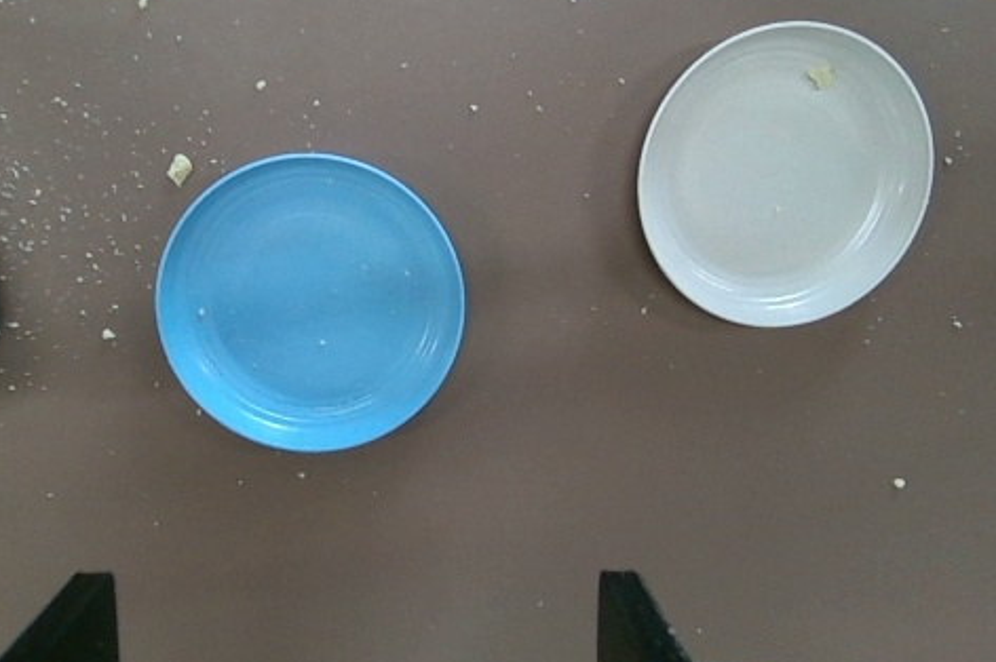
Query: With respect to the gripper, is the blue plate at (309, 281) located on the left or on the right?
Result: left
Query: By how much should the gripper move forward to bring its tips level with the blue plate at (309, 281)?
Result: 38.2 centimetres
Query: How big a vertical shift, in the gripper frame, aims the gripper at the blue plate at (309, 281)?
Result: 2.9 centimetres up
